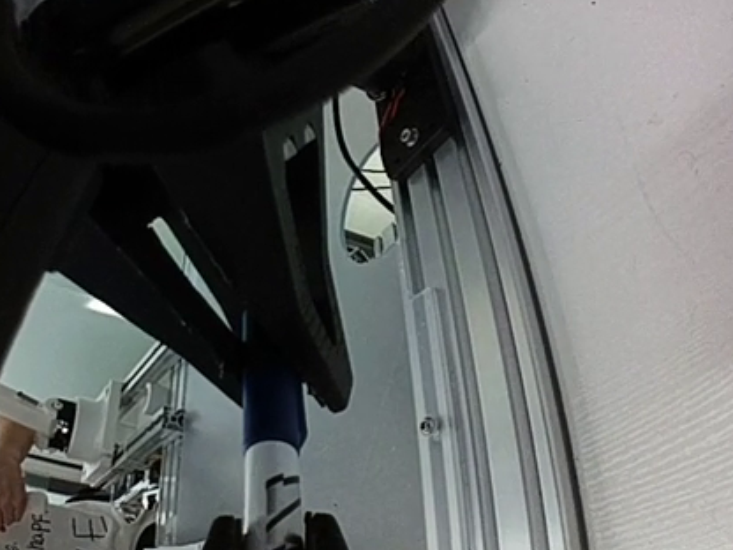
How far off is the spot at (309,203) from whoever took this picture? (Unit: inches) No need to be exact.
6 in

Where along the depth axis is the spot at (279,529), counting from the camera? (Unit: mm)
94 mm

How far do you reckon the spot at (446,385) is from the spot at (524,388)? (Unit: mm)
52 mm

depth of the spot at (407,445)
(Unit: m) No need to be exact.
0.35 m

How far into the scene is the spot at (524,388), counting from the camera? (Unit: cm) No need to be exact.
30 cm

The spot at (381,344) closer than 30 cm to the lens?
no

